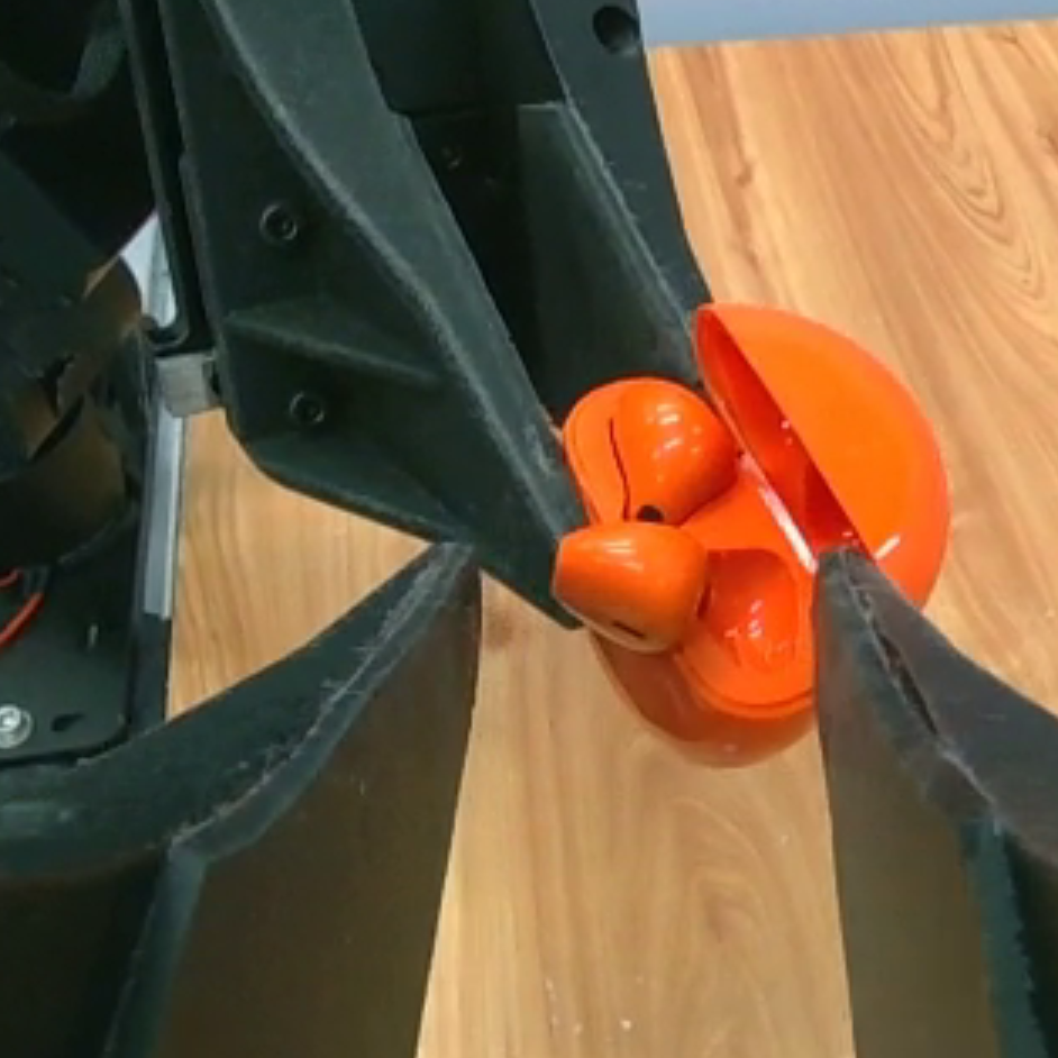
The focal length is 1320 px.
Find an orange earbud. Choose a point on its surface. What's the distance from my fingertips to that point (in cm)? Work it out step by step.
Where the fingertips would meet: at (644, 582), depth ≈ 14.9 cm
Orange earbud: at (625, 577), depth ≈ 14.7 cm
Forward = object depth - fingertip depth = 14.7 - 14.9 = -0.2 cm
Right of the fingertips ≈ -0.2 cm
Down from the fingertips ≈ -0.1 cm
Distance = sqrt(forward^2 + right^2 + down^2) = sqrt((-0.2)^2 + (-0.2)^2 + (-0.1)^2) = 0.3 cm
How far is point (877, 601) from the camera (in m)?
0.13
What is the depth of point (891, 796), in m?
0.10
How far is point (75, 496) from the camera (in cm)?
44.8
